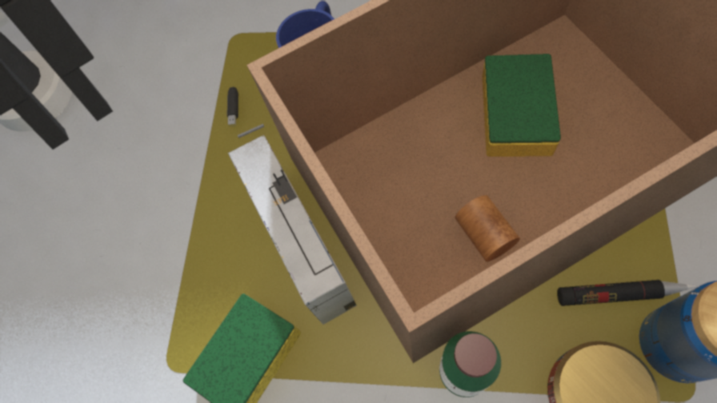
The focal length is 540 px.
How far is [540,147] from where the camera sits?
1.822 feet

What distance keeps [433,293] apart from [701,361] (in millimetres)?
224

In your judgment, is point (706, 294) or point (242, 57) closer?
point (706, 294)

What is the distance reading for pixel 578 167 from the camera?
0.56 metres

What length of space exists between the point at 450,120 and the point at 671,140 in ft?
0.76

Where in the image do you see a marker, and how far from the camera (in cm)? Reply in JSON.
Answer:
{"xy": [618, 292], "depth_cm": 49.6}

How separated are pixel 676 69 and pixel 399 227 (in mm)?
316

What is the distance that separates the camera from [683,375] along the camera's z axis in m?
0.45

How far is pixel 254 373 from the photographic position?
0.48m

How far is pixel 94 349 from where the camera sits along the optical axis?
0.55 metres

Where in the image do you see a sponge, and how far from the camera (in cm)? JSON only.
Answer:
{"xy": [520, 105], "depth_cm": 56.1}

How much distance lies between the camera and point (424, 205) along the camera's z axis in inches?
22.32

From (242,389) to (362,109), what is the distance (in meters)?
0.31

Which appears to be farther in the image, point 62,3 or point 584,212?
point 62,3

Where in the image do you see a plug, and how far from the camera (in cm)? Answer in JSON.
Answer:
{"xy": [232, 106], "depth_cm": 63.2}

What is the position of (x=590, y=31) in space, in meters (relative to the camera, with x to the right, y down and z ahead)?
(0.267, -0.196, 0.620)

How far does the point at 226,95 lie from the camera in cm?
65.5

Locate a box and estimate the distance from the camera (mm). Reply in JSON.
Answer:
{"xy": [292, 231], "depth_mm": 476}

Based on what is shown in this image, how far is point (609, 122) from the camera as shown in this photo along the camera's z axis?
1.909 ft

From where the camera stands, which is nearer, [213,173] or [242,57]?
[213,173]

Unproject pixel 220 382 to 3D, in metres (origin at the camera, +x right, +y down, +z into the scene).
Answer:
(-0.124, 0.163, 0.483)
